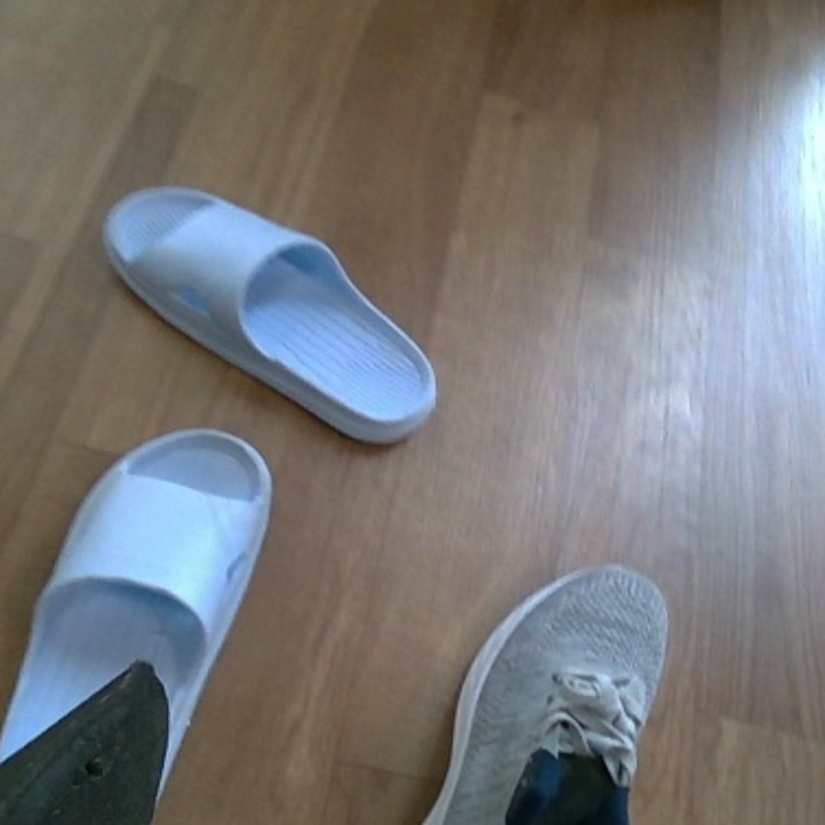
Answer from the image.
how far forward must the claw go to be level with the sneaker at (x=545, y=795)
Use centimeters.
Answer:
The forward offset of the sneaker at (x=545, y=795) from the gripper's fingertips along the gripper's pointing direction is 18.9 centimeters.
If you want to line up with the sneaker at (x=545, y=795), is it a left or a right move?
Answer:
To grasp the sneaker at (x=545, y=795), the jaws have to slide right.
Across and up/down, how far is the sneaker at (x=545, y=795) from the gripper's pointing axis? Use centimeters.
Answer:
Aligning the claw with the sneaker at (x=545, y=795) in the tool frame takes 4.0 centimeters to the right and 22.7 centimeters down.
